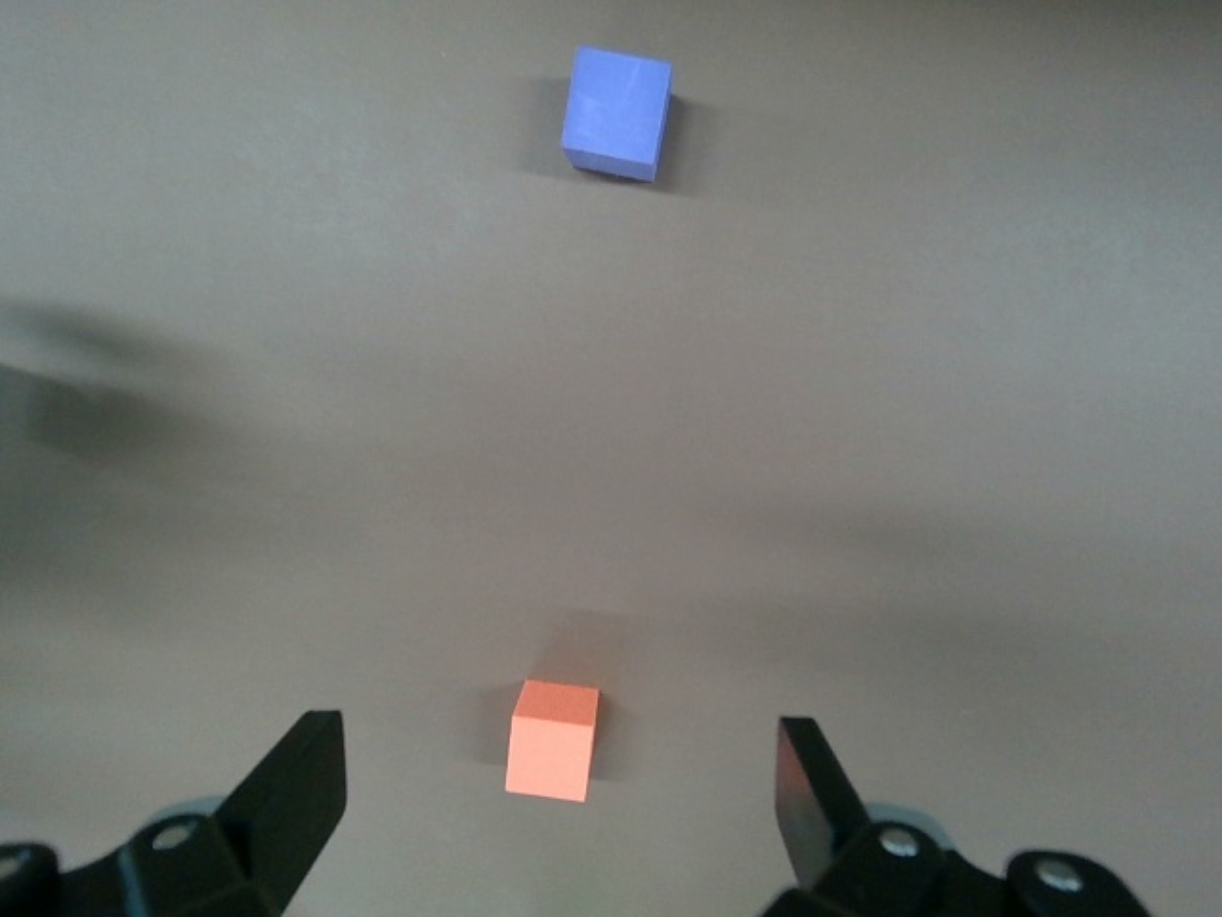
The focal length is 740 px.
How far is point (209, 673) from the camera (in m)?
0.607
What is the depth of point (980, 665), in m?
0.573
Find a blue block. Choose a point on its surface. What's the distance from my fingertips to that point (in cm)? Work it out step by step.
Where the fingertips would meet: pixel (567, 730), depth ≈ 16.4 cm
Blue block: pixel (617, 90), depth ≈ 45.2 cm
Ahead = object depth - fingertip depth = 45.2 - 16.4 = 28.8 cm
Right of the fingertips ≈ 1.2 cm
Down from the fingertips ≈ -28.8 cm
Total distance = sqrt(ahead^2 + right^2 + down^2) = sqrt(28.8^2 + 1.2^2 + (-28.8)^2) = 40.7 cm
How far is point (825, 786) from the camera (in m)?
0.120
